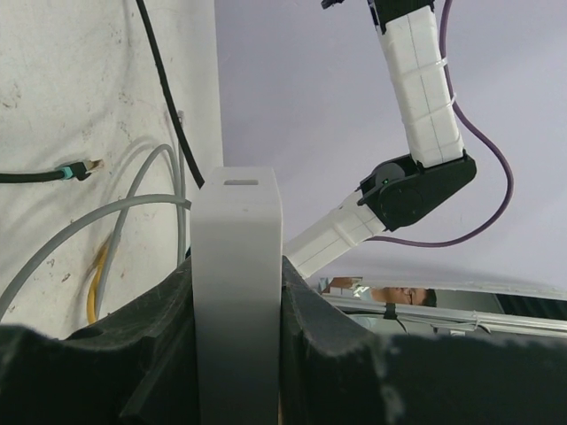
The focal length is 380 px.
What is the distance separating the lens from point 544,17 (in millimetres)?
673

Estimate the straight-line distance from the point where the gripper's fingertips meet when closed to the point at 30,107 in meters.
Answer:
0.204

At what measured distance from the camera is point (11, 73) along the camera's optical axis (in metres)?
0.227

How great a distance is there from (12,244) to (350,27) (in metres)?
0.644

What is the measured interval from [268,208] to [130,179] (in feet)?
1.131

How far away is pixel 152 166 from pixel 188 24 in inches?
8.89

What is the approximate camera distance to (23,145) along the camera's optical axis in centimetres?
24.2

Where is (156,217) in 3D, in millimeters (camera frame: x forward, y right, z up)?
(471, -160, -6)

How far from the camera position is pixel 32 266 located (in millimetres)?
256

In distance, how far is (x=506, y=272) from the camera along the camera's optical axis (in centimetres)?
96.8

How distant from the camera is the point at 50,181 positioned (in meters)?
0.272

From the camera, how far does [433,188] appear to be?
0.482m

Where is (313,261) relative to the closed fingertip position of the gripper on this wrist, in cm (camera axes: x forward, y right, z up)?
(41.4, 5.9, -5.3)

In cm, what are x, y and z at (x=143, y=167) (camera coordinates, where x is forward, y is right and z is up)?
(41.7, -15.7, 5.0)

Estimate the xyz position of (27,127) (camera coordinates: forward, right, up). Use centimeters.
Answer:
(24.5, -17.3, 5.7)

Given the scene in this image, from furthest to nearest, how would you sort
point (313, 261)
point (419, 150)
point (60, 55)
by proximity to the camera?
1. point (313, 261)
2. point (419, 150)
3. point (60, 55)

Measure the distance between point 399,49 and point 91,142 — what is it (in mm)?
333

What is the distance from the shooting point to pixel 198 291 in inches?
3.74

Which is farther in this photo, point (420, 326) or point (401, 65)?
point (420, 326)

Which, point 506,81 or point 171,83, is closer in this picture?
point 171,83

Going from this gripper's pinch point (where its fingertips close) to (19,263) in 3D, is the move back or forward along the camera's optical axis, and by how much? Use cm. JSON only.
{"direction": "forward", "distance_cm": 9.7}

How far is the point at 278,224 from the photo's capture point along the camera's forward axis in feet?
0.301

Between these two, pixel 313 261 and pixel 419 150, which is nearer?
pixel 419 150

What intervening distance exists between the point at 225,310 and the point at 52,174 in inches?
9.31

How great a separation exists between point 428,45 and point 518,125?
0.457 m

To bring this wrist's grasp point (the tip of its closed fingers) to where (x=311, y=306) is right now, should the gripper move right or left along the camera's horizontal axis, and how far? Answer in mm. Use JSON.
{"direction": "right", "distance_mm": 23}

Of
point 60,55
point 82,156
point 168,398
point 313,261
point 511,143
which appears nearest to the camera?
point 168,398
